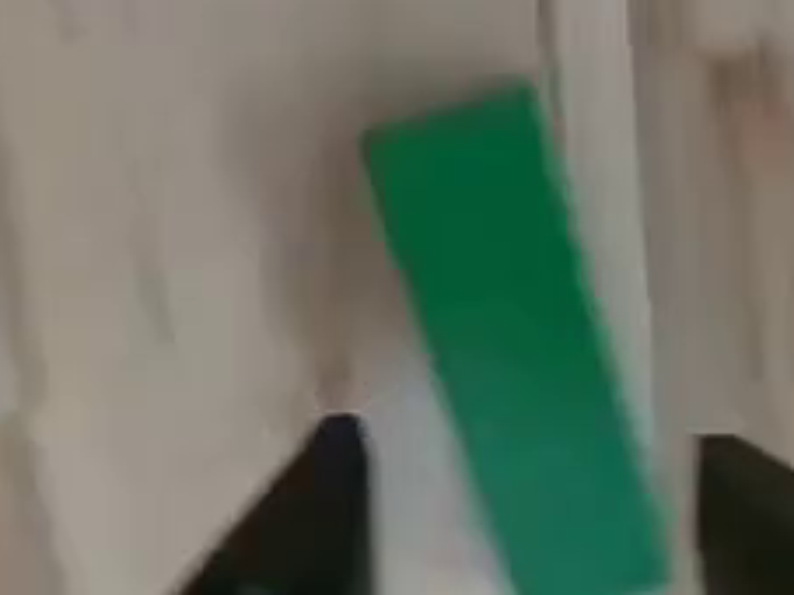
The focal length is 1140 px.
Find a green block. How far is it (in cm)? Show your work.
Position in the image: (463, 173)
Edge pixels: (439, 383), (603, 335)
Size in pixels = √((603 - 439)² + (383 - 335)²) = 171 px
Real size ≈ 2.2 cm
Distance = focal length × real size / size in pixels = 1140 × 2.2 / 171 = 14.7 cm
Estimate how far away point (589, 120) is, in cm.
15.9
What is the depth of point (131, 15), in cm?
15.6
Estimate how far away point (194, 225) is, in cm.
16.2
